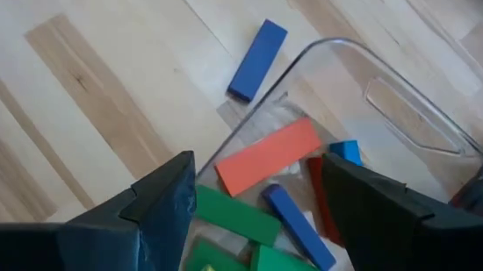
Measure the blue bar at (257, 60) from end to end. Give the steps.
Actual size ≈ 7.9 cm
Opposite edges: (237, 98), (277, 24)
Size in pixels = √((277 − 237)² + (98 − 24)²) = 84 px
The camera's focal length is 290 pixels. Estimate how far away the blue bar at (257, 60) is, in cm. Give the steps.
Distance = focal length × actual size / size in pixels = 290 × 7.9 / 84 = 27.3 cm
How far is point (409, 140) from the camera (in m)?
0.282
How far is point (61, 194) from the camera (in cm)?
22.4
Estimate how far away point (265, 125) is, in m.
0.260
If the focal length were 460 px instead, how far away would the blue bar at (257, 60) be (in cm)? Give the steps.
Distance = focal length × actual size / size in pixels = 460 × 7.9 / 84 = 43.3 cm
